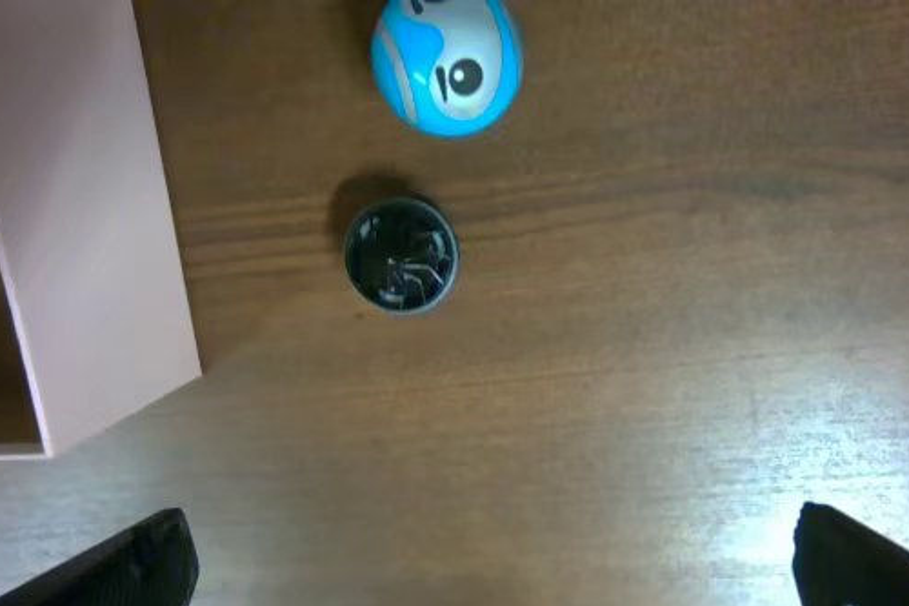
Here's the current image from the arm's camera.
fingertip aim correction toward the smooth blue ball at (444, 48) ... Left: 0.013 m, then up: 0.074 m
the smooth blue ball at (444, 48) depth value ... 0.209 m
